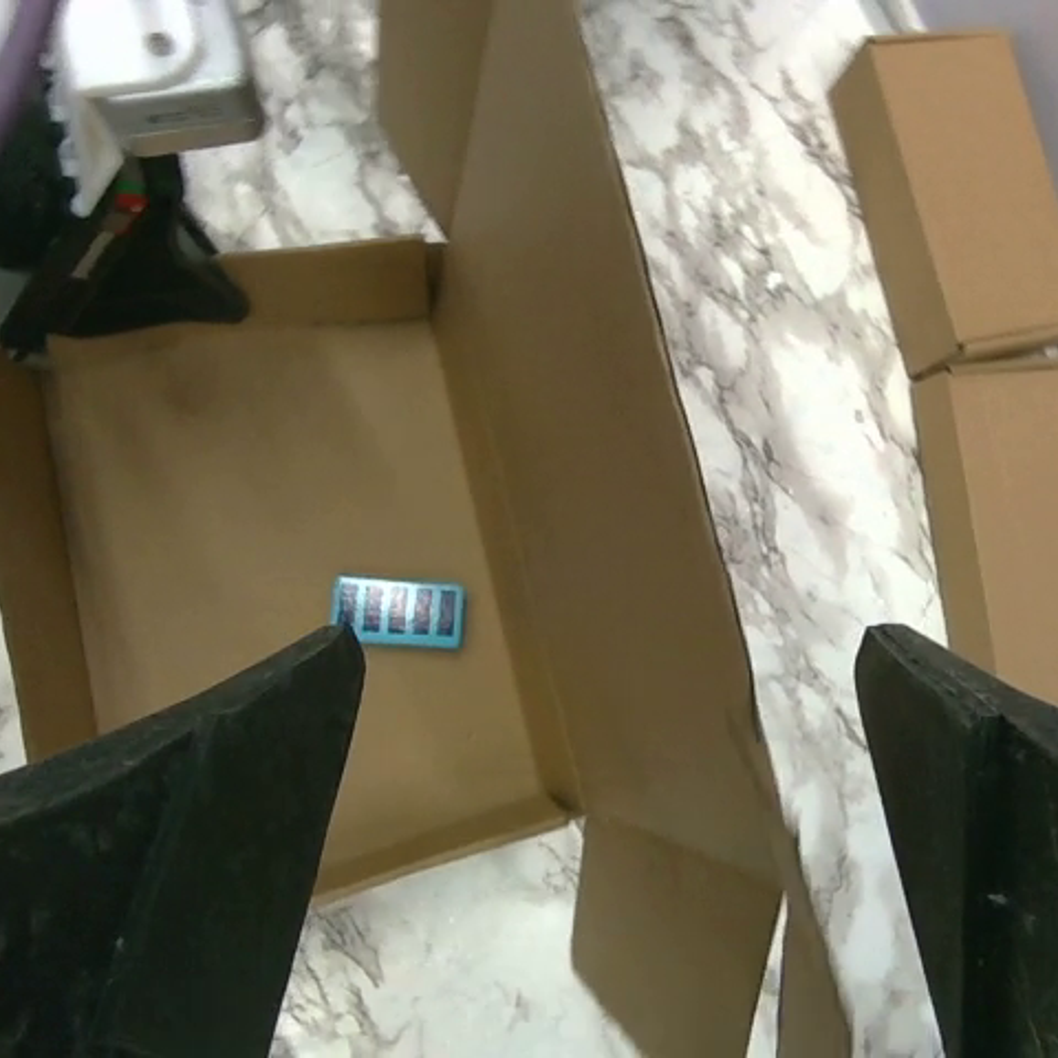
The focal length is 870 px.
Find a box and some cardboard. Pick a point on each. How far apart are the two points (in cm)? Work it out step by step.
Box: at (968, 241), depth ≈ 46.8 cm
Cardboard: at (435, 413), depth ≈ 43.3 cm
Offset across the image ≈ 29.7 cm
Depth offset = 46.8 - 43.3 = 3.5 cm
Total distance = sqrt(offset across the image^2 + depth offset^2) = sqrt(29.7^2 + 3.5^2) = 29.9 cm
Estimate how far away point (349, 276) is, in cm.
39.4
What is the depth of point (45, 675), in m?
0.343
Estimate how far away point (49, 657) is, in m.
0.349
